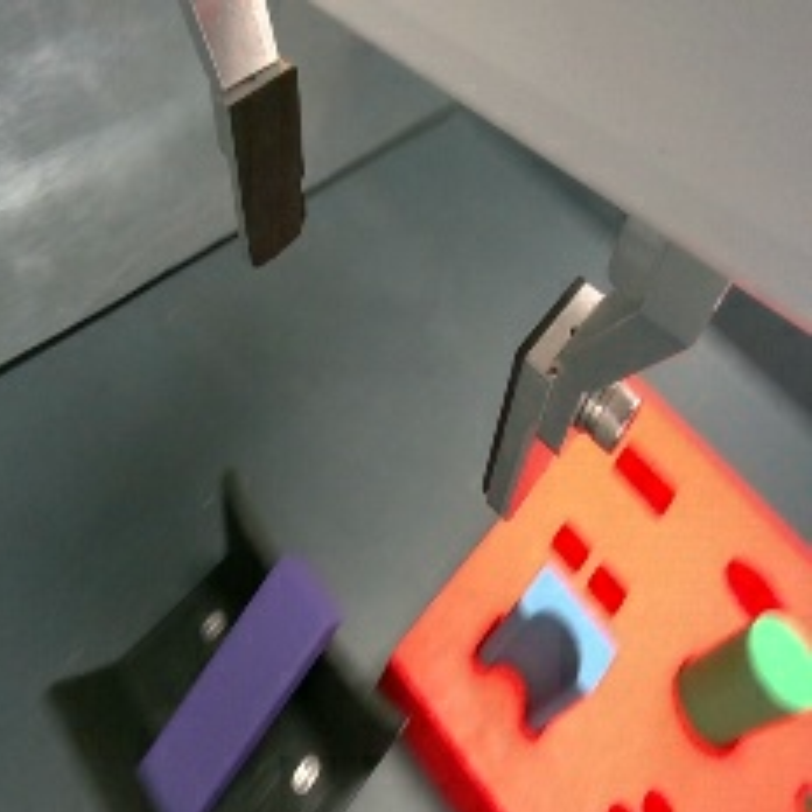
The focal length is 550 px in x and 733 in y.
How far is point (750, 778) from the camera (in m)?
0.266
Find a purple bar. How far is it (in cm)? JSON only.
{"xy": [292, 621], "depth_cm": 23.6}
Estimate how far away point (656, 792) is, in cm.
25.7
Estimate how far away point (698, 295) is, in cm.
8.5
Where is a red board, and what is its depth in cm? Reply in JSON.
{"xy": [659, 537], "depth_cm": 31.8}
